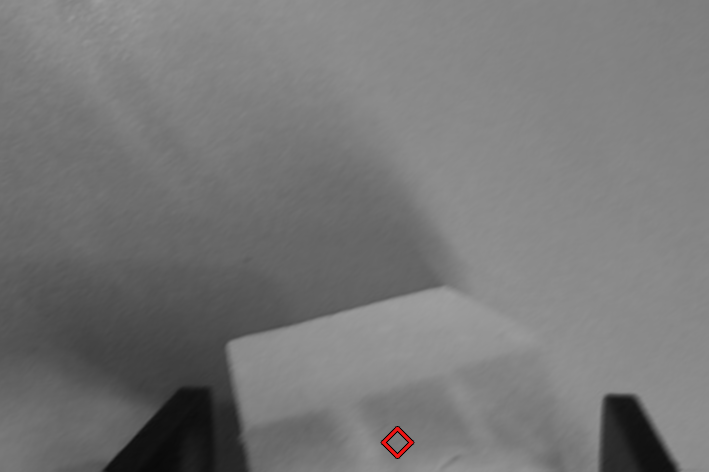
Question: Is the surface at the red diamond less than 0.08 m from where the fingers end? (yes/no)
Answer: Yes.

